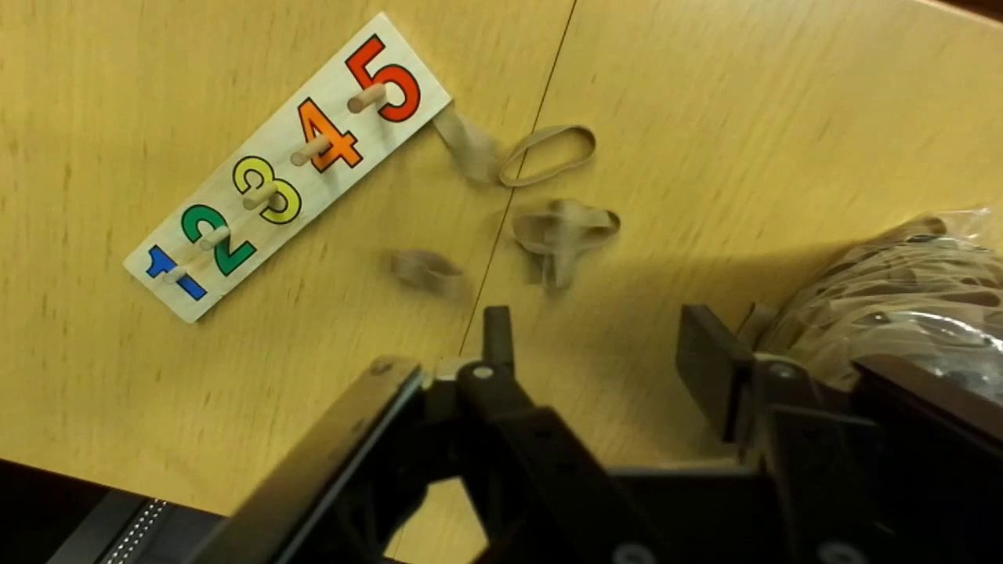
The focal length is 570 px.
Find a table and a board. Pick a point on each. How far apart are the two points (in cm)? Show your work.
Table: pixel (665, 70), depth: about 29.1 cm
Board: pixel (407, 56), depth: about 28.5 cm
Difference in the image plane: about 13.0 cm
Depth difference = 29.1 - 28.5 = 0.6 cm
Straight-line distance = sqrt(difference in the image plane^2 + depth difference^2) = sqrt(13.0^2 + 0.6^2) = 13.0 cm
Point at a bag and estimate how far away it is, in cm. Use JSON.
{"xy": [932, 289], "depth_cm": 24.4}
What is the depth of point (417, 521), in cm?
42.8
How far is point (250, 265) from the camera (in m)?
0.337
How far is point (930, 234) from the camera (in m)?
0.302
